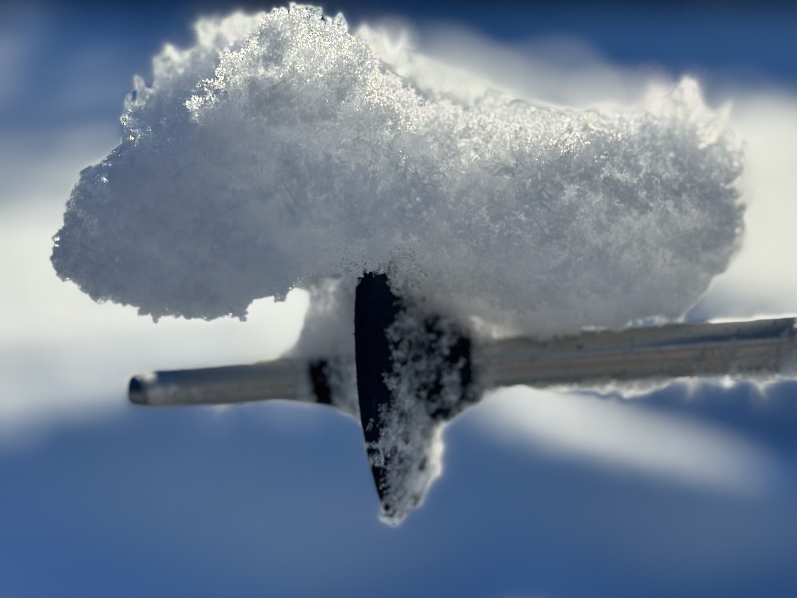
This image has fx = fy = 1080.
End to end, the cylindrical metal shaft at (x=226, y=384) spans about 1.7 inches.
A grasp on the cylindrical metal shaft at (x=226, y=384) requires a jaw opening of about 0.3 inches.
